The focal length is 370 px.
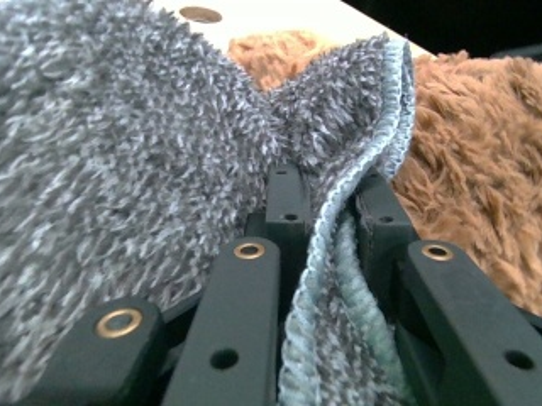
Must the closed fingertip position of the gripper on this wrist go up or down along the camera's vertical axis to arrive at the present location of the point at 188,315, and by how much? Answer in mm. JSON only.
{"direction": "down", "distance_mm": 27}

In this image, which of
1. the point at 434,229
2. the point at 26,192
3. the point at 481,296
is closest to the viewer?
the point at 481,296

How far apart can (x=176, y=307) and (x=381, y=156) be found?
0.075 meters

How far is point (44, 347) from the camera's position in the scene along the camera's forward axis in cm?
9.5

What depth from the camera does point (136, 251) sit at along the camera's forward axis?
106 mm

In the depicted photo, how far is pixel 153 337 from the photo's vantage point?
0.197ft

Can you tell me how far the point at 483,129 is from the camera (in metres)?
0.143

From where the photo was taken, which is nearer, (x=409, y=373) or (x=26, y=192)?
(x=409, y=373)

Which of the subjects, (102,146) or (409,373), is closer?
(409,373)

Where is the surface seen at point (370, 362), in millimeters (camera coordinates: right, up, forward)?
(21, -35, 78)

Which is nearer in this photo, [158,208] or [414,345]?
[414,345]

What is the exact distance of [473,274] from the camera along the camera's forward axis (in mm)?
67

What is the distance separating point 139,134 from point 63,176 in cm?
2.6

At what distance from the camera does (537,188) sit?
141 millimetres

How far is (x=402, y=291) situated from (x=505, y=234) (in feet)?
0.273

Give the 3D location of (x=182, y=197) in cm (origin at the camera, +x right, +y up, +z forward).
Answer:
(-2.8, 0.2, 11.9)

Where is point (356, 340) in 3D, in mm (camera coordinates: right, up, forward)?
(19, -31, 81)

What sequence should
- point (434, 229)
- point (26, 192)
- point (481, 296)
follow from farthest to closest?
point (434, 229)
point (26, 192)
point (481, 296)

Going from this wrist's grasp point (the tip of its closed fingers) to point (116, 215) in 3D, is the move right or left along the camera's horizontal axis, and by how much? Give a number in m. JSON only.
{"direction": "left", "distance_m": 0.057}

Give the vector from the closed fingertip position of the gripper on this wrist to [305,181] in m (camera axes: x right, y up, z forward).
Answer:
(-0.002, 0.002, 0.007)

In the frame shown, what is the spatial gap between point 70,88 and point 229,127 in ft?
0.166

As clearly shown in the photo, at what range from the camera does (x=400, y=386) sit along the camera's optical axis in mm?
74

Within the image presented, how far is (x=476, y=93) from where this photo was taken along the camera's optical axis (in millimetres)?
152

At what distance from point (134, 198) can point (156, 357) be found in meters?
0.061

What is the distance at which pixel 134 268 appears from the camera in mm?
105

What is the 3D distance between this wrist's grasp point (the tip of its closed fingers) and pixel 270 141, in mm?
35

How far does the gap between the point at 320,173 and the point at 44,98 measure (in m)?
0.083
